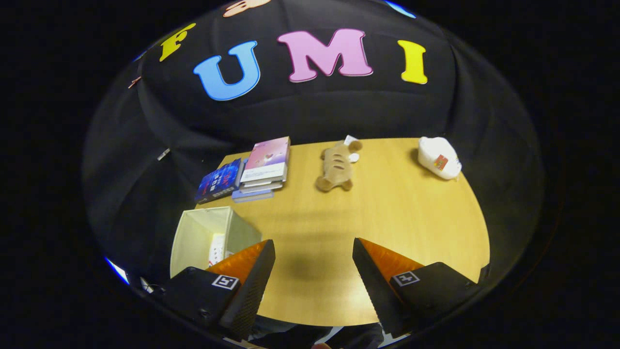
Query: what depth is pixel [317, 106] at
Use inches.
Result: 26.2 in
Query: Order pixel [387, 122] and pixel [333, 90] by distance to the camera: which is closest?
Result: Pixel [333, 90]
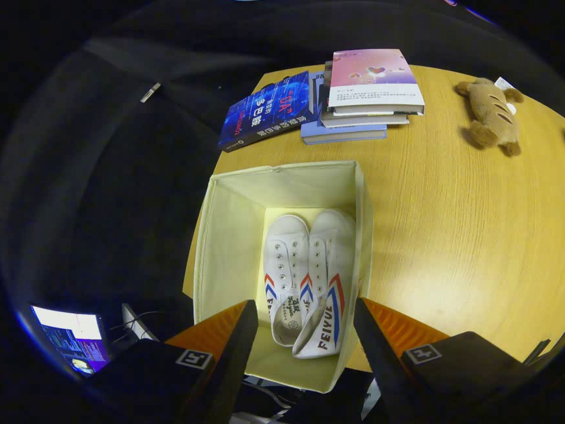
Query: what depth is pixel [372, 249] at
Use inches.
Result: 12.8 in
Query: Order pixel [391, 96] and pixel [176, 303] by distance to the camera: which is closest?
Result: Pixel [391, 96]
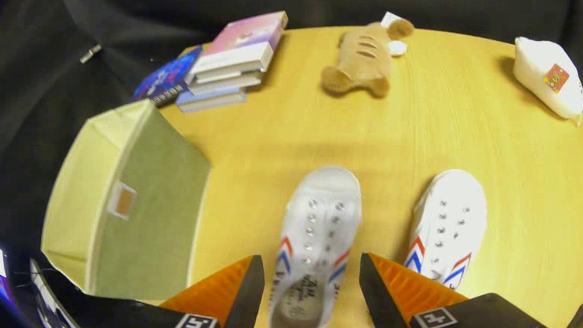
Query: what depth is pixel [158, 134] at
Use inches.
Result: 11.5 in
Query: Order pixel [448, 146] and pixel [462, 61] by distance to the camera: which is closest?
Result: Pixel [448, 146]
